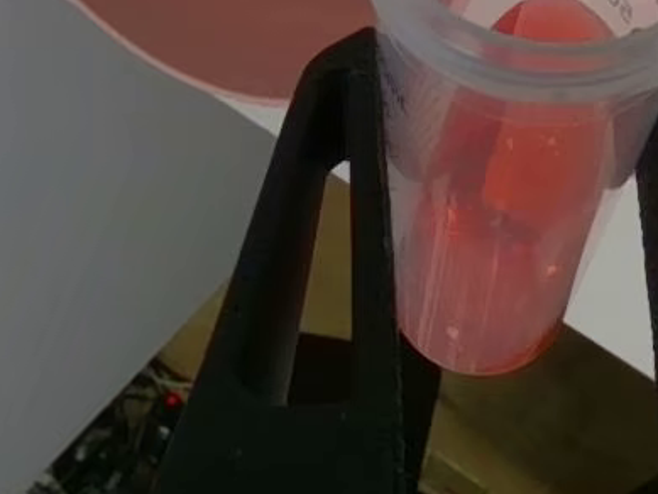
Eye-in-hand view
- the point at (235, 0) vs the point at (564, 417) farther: point at (564, 417)
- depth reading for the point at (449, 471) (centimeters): 216.3
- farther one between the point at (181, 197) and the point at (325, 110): point at (181, 197)
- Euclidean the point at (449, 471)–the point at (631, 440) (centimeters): 49.3
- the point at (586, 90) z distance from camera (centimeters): 9.4
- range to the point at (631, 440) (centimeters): 175.5
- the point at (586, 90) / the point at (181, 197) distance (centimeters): 63.2
